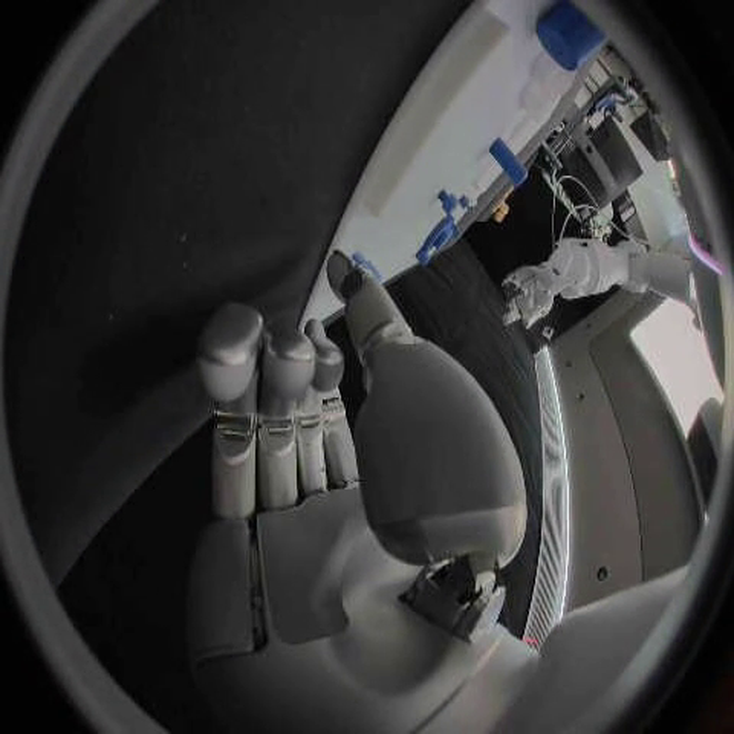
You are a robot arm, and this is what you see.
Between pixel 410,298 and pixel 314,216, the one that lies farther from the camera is pixel 410,298.
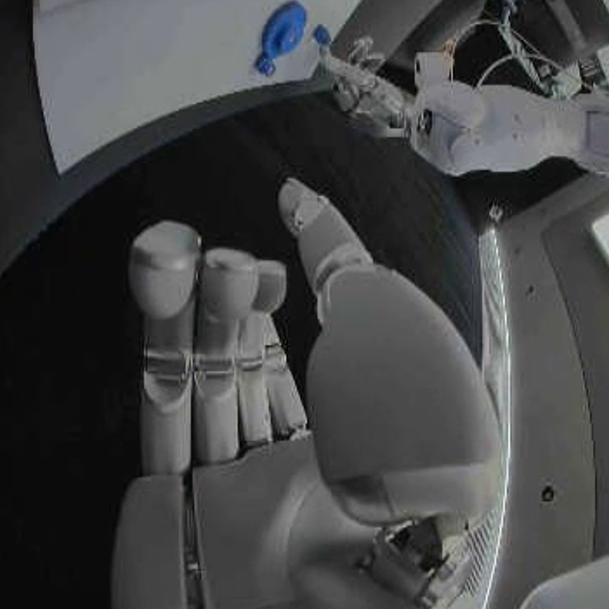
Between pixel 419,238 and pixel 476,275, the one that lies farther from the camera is pixel 476,275.
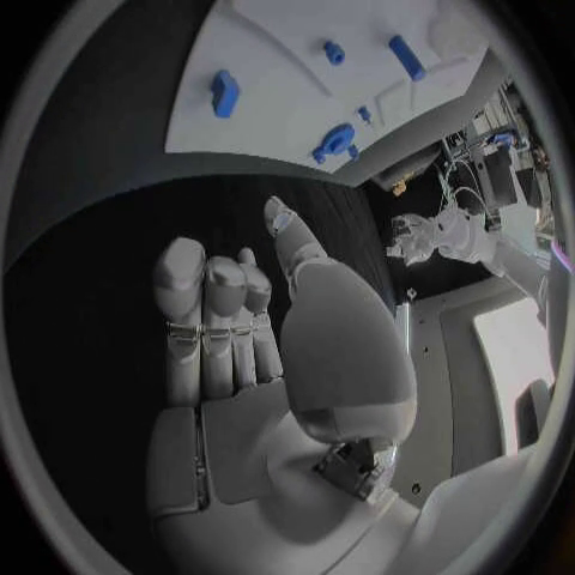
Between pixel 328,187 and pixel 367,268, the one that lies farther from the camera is pixel 367,268.
